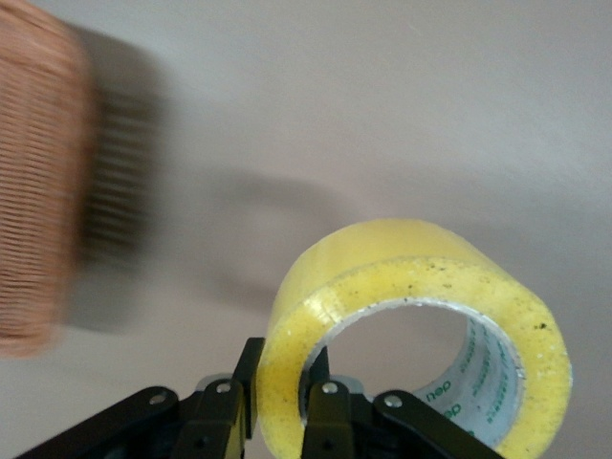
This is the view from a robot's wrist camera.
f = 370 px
### How far is point (x=382, y=117) from me, looking through this camera? Measure in meters. A rough figure will do. Tell me briefly.
0.28 meters.

### Distance of point (x=209, y=210) from the lens? Measure in meters. A rough figure will do. Tell me briefly.
Roughly 0.30 meters.

### Where in the image do you see the blurred brown basket, and how far from the camera (in meters)?
(x=38, y=192), 0.30 meters

### What's the range from the camera to the tape at (x=411, y=276)? Measure in meters. A rough figure will do. Tell me briefly.
Somewhere near 0.12 meters.

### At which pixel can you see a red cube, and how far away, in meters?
I can't answer that: there isn't a red cube in the photo.

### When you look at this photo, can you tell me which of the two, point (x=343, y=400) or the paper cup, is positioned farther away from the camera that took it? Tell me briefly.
This photo doesn't show any paper cup.

